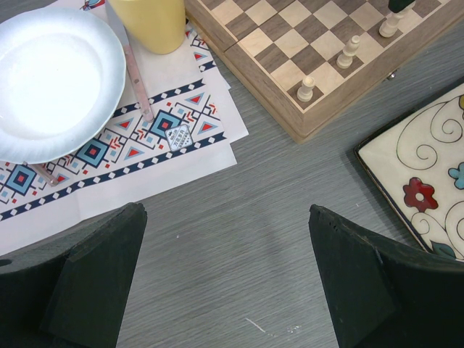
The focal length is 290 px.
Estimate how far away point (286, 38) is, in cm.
33.9
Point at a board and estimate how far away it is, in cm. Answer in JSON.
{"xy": [272, 43], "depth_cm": 33.9}
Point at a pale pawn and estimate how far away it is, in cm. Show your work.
Position in the image: (345, 58)
Edges: (340, 67), (359, 38)
Span in the image = √((359 - 340)² + (67 - 38)²) = 35 px
True span ≈ 3.7 cm
Distance = focal length · true span / span in the image = 290 · 3.7 / 35 = 30.7 cm
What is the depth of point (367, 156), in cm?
30.5
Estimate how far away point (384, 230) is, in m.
0.306
